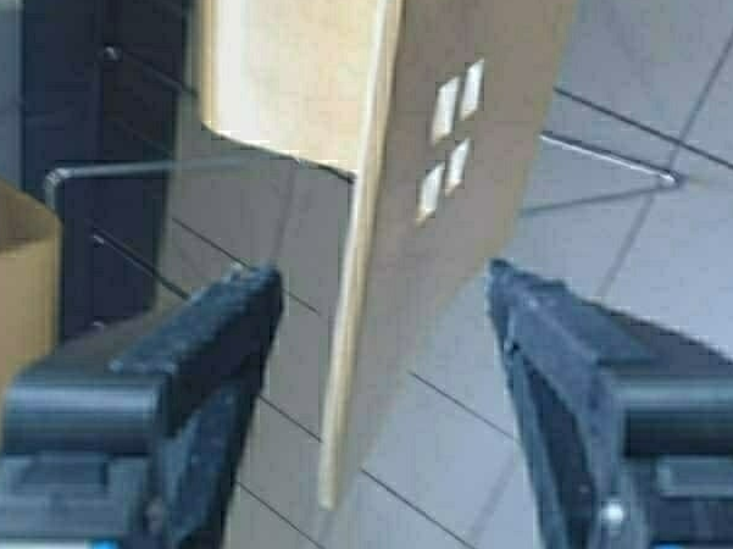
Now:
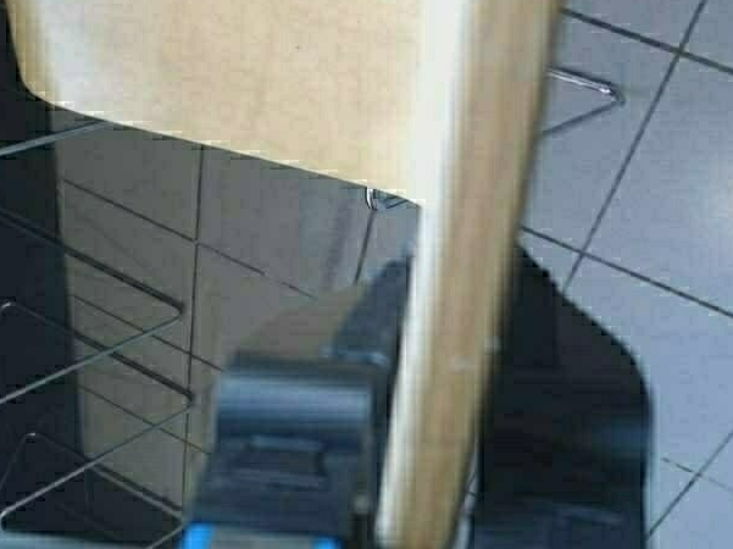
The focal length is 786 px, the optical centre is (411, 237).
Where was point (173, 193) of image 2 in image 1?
[257, 234]
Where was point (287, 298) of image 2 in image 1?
hidden
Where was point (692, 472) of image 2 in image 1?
out of view
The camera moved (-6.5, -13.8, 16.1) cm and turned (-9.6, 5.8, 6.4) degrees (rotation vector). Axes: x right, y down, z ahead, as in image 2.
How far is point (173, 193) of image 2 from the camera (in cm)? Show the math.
Match in image 1: (257, 234)
Lens distortion: small
Without the rotation = (257, 234) rotated by (9.6, -5.8, -6.4) degrees = (163, 122)
Shift in y = 122 - 193 = -71 px
Pixels from centre = 122 - 237 = -115 px
Depth = (focal length × move down - pixels from centre × move ahead) / shift = (786 × (-13.8) - (-115) × 16.1) / (-71) = (-10846.8 - (-1851.5)) / (-71) = -8995.3 / (-71) = 126.7 cm
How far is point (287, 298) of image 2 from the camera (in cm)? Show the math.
Match in image 1: hidden, so can't triangulate
Estimated depth ≈ 131.5 cm
